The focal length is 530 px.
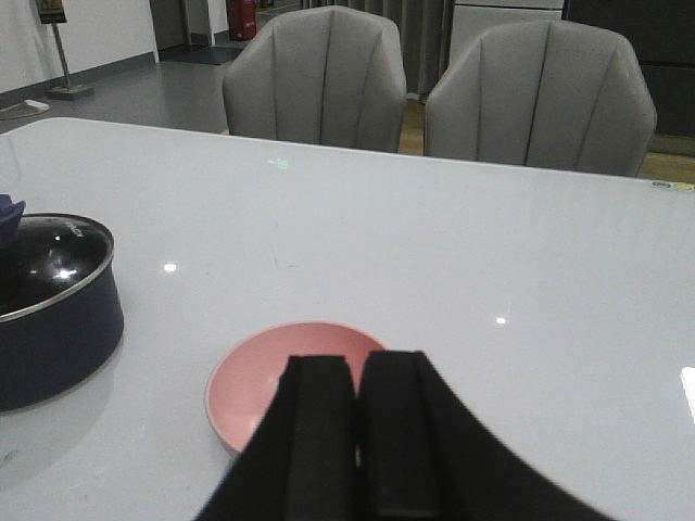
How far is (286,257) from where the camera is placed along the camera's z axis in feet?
2.036

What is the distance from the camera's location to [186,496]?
0.357 m

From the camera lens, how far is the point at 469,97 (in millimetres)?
1229

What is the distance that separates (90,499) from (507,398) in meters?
0.312

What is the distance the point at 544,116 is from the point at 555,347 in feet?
2.909

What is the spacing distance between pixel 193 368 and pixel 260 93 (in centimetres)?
105.6

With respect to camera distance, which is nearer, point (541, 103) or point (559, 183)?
point (559, 183)

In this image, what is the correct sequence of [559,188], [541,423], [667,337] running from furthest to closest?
[559,188]
[667,337]
[541,423]

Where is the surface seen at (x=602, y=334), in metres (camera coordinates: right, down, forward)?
(0.241, 0.082, 0.505)

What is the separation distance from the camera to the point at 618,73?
112.7 centimetres

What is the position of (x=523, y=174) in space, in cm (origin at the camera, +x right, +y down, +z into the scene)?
(28.1, -11.6, 84.3)

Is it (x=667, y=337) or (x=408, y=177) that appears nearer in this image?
(x=667, y=337)

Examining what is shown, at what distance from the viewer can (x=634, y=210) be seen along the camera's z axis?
0.732 m

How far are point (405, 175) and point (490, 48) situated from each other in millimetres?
569

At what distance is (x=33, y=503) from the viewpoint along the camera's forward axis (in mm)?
351

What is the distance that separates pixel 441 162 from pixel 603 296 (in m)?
0.395

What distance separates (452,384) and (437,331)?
6.9 centimetres

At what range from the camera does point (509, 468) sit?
0.247 ft

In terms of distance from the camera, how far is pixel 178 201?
0.754 m

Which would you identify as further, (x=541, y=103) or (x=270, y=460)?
(x=541, y=103)

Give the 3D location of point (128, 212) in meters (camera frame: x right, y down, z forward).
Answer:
(-0.291, -0.048, 0.723)

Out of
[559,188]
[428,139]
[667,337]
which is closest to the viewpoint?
[667,337]

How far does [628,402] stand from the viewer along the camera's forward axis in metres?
0.432
